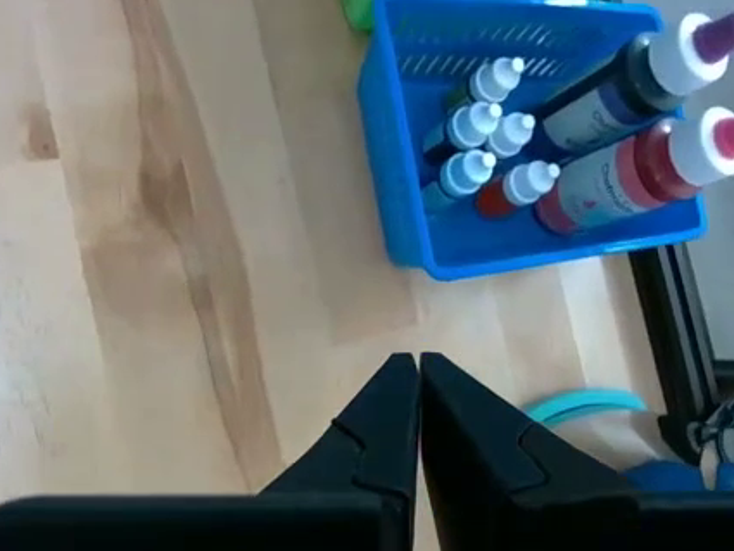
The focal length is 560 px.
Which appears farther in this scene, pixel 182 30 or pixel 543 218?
pixel 543 218

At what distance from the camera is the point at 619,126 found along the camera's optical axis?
24.5cm

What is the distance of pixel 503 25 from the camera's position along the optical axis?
9.68 inches

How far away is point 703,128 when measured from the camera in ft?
0.68

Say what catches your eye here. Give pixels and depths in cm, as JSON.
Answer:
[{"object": "small bottles", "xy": [491, 126], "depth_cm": 23.8}]

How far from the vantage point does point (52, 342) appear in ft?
0.67

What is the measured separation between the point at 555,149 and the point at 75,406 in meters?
0.24

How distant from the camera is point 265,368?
0.23 meters

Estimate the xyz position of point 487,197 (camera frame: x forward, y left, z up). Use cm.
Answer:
(26.7, -5.8, 3.7)

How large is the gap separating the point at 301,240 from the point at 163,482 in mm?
110

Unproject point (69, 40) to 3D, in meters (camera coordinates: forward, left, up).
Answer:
(0.221, 0.116, 0.092)

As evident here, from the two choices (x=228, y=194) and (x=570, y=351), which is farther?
(x=570, y=351)

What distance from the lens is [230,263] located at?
23.2 centimetres

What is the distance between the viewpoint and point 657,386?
0.31m

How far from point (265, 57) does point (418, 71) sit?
72 mm

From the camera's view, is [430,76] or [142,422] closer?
[142,422]

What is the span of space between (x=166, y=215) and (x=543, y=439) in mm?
191

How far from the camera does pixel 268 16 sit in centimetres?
25.4
